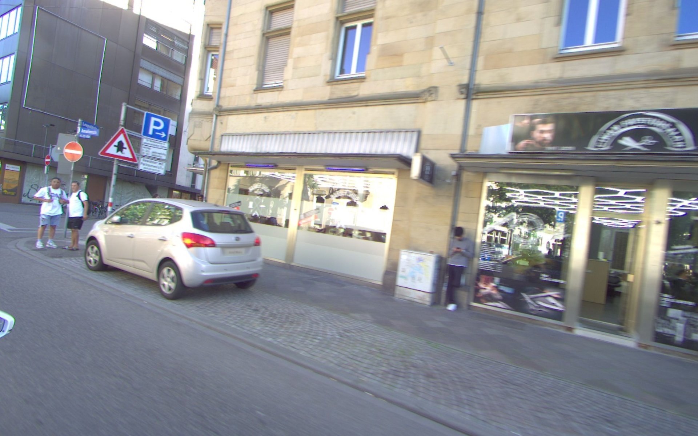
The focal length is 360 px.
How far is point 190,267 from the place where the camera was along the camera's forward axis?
5721mm

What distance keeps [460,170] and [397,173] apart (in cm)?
148

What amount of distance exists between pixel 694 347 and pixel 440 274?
4.21m

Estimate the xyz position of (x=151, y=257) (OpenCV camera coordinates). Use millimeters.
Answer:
(-3428, 493, 6165)

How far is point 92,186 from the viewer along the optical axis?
26939mm

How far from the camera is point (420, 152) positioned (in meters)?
8.31

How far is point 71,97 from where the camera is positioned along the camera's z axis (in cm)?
2513

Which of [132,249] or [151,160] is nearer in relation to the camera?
[132,249]

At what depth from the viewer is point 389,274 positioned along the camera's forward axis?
8449 millimetres

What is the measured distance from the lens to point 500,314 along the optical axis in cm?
721

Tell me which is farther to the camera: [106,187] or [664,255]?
[106,187]

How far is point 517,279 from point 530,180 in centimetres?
192

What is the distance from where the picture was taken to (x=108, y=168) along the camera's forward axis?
27547mm

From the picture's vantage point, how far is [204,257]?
5.84 metres

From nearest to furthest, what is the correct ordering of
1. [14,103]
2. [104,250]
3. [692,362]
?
[692,362], [104,250], [14,103]

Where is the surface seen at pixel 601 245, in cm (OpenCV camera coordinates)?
(1089, 75, 1559)

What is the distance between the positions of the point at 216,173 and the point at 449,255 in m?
8.15

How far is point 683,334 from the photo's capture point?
229 inches

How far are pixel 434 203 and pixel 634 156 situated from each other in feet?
11.6

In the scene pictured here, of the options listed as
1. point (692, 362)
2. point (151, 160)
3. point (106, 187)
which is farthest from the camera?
point (106, 187)

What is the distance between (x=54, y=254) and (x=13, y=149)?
21.2 meters

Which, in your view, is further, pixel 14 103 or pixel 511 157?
pixel 14 103

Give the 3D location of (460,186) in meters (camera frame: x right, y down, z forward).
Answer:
(2.39, -0.86, 7.78)
